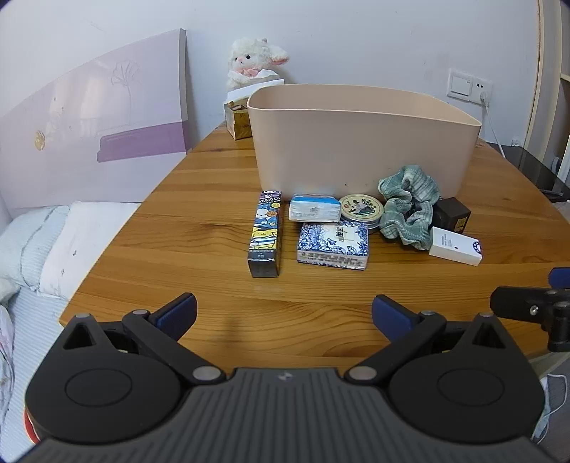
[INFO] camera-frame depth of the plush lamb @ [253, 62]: 562 mm
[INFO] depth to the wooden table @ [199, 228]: 301 mm
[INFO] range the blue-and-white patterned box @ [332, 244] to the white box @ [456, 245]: 135 mm
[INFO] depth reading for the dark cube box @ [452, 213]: 249 mm
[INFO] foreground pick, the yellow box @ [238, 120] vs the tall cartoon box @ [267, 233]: the tall cartoon box
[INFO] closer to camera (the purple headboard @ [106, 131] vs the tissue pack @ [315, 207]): the tissue pack
